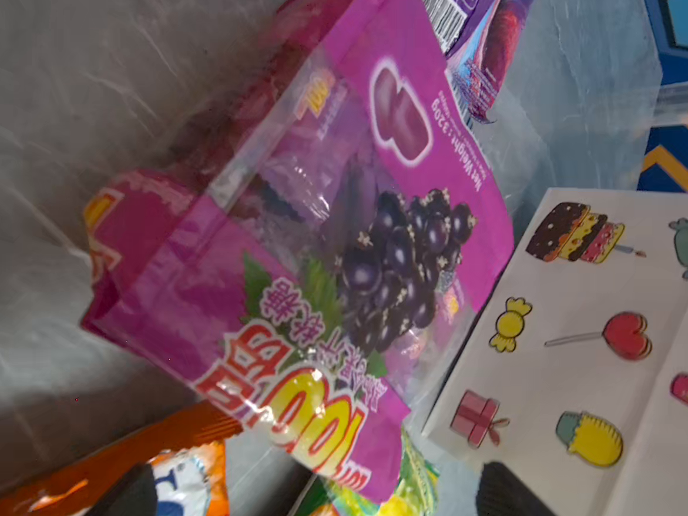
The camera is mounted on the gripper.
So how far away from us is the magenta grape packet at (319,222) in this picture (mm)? Roughly 109 millimetres from the viewpoint.
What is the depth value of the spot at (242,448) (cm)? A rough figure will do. It's about 19 centimetres away.
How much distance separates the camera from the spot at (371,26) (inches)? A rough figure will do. Estimated at 5 inches.
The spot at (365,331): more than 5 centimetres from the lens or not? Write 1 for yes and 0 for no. 1
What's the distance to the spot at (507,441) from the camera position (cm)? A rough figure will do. 23 centimetres.
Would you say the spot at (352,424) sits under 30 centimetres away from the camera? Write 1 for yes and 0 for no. 1
